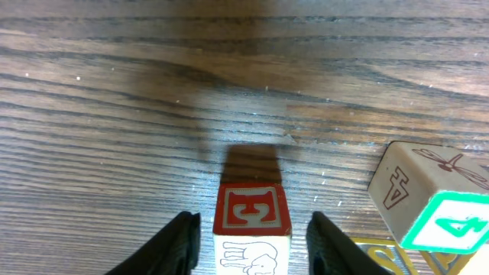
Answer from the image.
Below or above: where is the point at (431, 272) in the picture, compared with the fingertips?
below
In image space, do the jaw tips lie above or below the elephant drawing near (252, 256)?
above
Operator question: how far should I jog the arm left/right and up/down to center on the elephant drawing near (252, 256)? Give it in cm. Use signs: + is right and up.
+0.4, -0.8
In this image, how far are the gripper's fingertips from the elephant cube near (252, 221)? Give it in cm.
0.4
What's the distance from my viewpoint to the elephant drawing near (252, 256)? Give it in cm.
9.3
